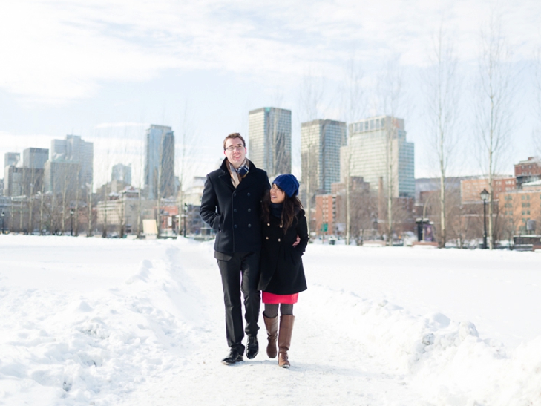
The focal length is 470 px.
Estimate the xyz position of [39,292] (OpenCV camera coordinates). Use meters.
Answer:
(-3.88, 1.50, 7.92)

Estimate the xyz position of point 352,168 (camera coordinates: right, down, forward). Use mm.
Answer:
(5543, -2321, 31685)

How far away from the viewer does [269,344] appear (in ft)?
15.0

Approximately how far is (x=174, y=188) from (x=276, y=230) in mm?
41304

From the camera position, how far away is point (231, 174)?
4.47 metres

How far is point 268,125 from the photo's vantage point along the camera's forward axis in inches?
1445

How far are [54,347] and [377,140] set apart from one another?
96.5 feet

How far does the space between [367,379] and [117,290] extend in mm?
5116

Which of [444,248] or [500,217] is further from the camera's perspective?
[500,217]

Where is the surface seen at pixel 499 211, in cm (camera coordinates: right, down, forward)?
(2417, 93, 4895)

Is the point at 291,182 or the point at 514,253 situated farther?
the point at 514,253

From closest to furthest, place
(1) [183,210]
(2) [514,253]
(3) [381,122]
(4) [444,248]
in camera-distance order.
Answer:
(2) [514,253]
(4) [444,248]
(3) [381,122]
(1) [183,210]

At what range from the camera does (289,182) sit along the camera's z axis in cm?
437

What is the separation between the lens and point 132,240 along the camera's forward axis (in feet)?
118

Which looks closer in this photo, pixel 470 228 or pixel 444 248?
pixel 444 248

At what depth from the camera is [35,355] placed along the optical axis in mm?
3885

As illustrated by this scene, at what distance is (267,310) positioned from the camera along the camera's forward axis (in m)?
4.49

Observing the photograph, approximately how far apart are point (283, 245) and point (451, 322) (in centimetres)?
254

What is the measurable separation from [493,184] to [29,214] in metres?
50.6

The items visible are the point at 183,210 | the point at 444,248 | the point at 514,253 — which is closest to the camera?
the point at 514,253

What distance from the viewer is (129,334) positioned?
16.5 feet

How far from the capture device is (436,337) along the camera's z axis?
14.2 ft

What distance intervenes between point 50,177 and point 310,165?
135 feet
